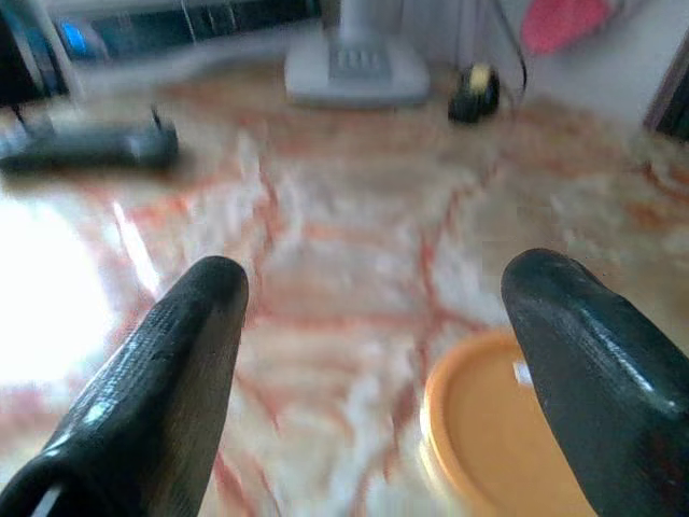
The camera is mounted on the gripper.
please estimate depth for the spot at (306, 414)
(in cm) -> The spot at (306, 414) sits about 27.6 centimetres away.
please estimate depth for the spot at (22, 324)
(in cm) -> The spot at (22, 324) sits about 31.9 centimetres away.
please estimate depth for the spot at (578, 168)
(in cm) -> The spot at (578, 168) sits about 51.7 centimetres away.
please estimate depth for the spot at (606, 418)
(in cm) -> The spot at (606, 418) sits about 6.6 centimetres away.
